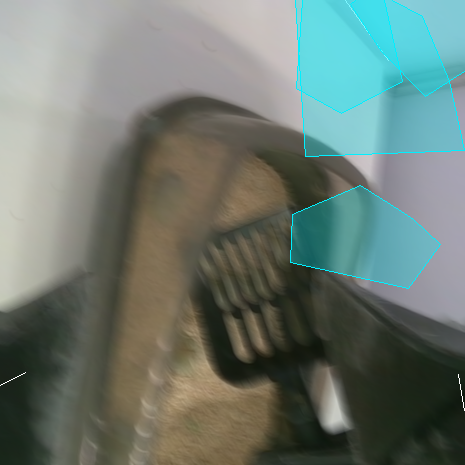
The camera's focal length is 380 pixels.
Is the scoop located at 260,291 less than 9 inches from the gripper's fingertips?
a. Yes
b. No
a
